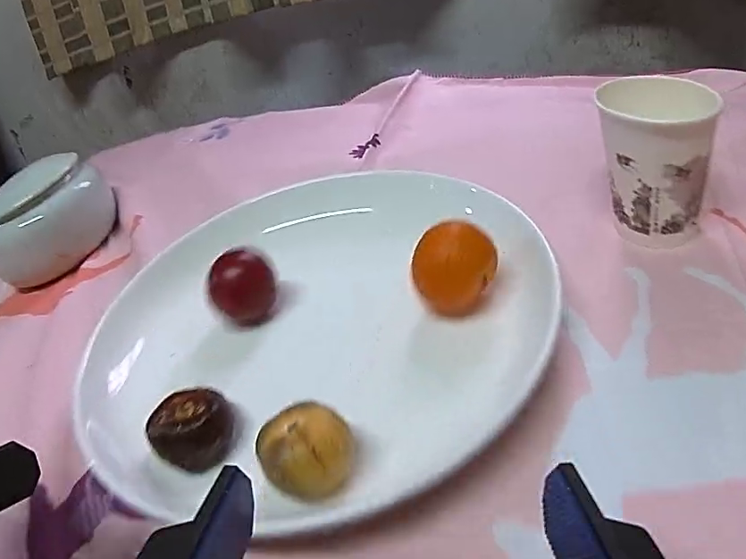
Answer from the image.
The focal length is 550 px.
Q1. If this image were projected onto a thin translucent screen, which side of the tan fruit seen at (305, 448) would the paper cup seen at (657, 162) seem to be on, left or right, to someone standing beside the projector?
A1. right

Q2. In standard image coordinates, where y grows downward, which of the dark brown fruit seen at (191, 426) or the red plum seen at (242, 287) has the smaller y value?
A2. the red plum

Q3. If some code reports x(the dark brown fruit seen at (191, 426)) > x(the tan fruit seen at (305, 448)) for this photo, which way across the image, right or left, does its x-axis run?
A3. left

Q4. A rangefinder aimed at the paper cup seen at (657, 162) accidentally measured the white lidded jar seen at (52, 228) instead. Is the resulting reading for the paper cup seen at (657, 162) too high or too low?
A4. too high

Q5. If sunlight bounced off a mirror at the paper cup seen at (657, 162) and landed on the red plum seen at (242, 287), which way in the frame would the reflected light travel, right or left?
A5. left

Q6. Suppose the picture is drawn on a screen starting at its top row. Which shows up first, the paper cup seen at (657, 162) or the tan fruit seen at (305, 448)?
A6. the paper cup

